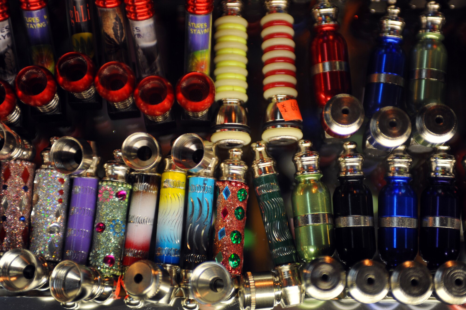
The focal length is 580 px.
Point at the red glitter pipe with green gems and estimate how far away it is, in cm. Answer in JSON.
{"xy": [230, 213], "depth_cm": 31.2}
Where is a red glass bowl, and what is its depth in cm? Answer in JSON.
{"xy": [114, 82], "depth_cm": 31.7}
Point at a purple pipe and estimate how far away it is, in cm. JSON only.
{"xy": [81, 219], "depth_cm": 31.2}
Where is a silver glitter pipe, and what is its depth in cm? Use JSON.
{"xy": [49, 210], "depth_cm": 31.2}
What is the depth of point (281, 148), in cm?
34.4
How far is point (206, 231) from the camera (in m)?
0.314
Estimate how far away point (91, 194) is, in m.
0.316
